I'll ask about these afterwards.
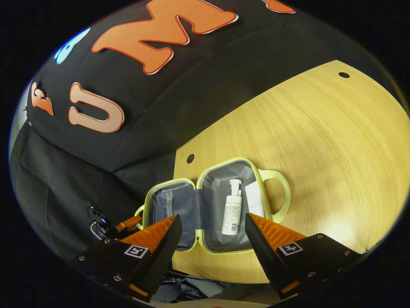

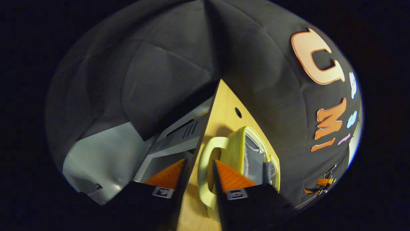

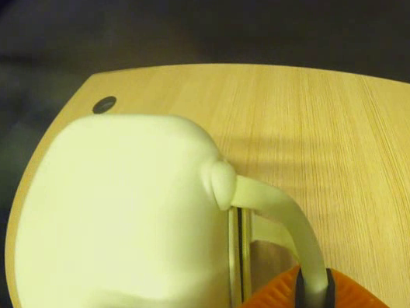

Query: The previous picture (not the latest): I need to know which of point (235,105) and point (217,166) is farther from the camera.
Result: point (235,105)
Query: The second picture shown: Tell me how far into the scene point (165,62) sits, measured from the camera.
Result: 38.1 cm
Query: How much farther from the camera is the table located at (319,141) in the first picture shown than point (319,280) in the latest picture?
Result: 18.4 cm
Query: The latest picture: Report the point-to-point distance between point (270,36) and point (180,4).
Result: 17.3 cm
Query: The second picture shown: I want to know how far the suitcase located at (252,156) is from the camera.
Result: 28.2 cm
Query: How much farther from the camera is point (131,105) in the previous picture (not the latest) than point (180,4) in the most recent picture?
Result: 17.0 cm
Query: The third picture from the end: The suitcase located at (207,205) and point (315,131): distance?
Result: 42.7 cm
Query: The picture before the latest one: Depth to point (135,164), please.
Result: 72.9 cm
